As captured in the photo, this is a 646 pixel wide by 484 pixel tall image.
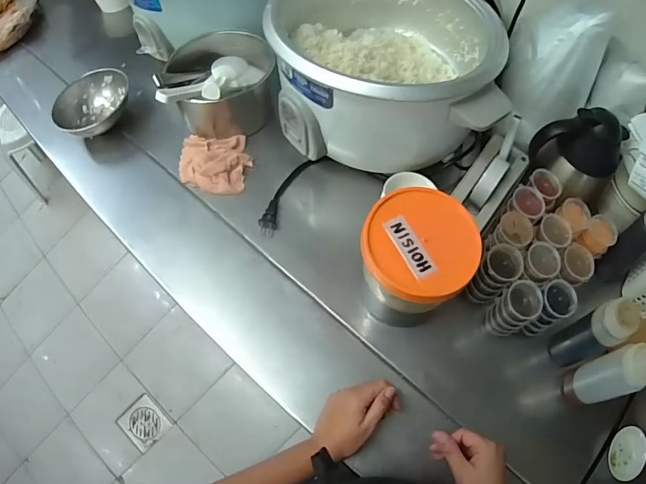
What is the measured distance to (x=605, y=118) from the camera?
516 mm

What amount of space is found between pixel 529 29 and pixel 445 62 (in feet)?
0.56

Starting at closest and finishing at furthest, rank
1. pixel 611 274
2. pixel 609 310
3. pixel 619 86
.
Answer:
1. pixel 609 310
2. pixel 619 86
3. pixel 611 274

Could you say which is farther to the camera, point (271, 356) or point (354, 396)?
point (271, 356)

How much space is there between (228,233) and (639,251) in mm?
680

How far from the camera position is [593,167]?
1.825 feet

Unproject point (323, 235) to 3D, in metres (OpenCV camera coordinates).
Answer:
(0.001, -0.011, 0.753)

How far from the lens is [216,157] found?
2.370 ft

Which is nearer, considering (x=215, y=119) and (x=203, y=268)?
(x=203, y=268)

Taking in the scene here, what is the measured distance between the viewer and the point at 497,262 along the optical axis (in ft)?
1.77

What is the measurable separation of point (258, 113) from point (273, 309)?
0.36 meters

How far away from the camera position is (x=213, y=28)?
2.394 ft

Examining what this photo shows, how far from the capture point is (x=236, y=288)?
0.65 meters

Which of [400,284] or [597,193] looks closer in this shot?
[400,284]

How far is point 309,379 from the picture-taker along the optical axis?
1.925 ft

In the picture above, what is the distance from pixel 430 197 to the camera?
52.8 centimetres

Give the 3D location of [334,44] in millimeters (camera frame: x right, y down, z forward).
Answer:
(22, -306, 631)

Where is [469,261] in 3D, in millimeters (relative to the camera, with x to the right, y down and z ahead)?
(170, 21, 491)

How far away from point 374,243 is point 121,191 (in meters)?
0.50

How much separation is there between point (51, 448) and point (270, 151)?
4.383 feet

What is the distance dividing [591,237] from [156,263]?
0.69 m

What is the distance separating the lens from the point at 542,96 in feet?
1.99

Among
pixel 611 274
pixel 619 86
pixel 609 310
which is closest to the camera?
pixel 609 310
